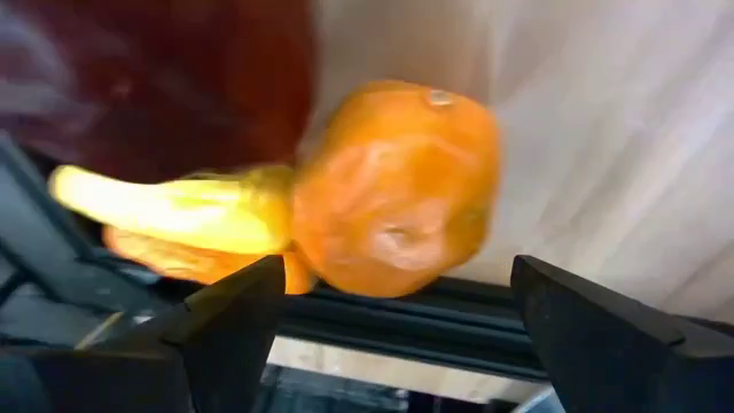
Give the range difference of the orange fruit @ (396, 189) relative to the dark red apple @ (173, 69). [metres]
0.033 metres
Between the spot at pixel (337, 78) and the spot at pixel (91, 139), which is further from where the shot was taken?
the spot at pixel (337, 78)
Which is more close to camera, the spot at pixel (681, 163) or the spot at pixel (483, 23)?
the spot at pixel (483, 23)
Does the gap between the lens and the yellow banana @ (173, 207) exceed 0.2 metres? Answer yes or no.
no
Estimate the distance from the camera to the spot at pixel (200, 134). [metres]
0.087 metres
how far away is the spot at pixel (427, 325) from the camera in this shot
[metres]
0.228 metres
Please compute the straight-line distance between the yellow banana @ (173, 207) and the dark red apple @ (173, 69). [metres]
0.089 metres
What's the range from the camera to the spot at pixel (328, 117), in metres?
0.148 metres
